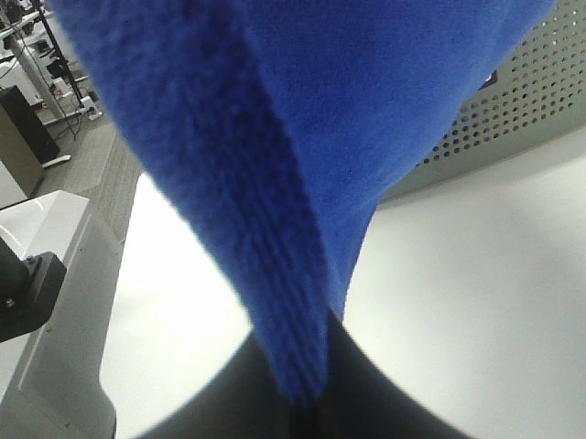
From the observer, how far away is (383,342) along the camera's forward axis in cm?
32.1

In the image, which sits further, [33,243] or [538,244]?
[33,243]

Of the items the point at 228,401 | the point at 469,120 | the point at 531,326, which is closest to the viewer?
the point at 228,401

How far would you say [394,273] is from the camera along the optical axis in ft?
1.21

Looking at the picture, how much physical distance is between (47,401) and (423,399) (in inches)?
35.28

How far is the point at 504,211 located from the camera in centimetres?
38.3

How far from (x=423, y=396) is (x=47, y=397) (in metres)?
0.90

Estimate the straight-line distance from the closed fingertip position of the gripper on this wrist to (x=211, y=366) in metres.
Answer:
0.25

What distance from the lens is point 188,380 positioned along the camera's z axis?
0.34 metres

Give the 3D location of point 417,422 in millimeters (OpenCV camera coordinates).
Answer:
(17, 30, 64)

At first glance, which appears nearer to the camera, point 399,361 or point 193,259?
point 399,361

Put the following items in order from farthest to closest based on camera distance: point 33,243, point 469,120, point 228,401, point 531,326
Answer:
point 33,243 → point 469,120 → point 531,326 → point 228,401

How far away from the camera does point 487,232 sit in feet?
1.22

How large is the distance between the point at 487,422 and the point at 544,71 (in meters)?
0.31

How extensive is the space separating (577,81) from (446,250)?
0.21m

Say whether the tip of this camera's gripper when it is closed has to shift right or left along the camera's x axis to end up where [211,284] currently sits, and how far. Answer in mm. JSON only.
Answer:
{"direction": "left", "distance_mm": 76}

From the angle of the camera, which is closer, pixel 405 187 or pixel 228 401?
pixel 228 401

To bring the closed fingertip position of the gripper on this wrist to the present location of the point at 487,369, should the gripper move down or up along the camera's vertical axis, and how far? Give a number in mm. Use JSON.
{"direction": "down", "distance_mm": 71}

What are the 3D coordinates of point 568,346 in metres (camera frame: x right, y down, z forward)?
(0.167, 0.087, 0.281)

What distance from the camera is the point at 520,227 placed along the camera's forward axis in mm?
365

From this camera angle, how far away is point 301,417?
74mm

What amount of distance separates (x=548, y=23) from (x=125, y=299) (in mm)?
454

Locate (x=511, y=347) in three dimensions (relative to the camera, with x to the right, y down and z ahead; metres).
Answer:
(0.137, 0.091, 0.291)

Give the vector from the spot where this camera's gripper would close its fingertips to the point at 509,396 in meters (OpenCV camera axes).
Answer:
(0.125, 0.081, 0.148)

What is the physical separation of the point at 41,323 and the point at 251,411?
474mm

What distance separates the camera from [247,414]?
6.6 cm

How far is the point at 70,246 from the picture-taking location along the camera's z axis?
1.31m
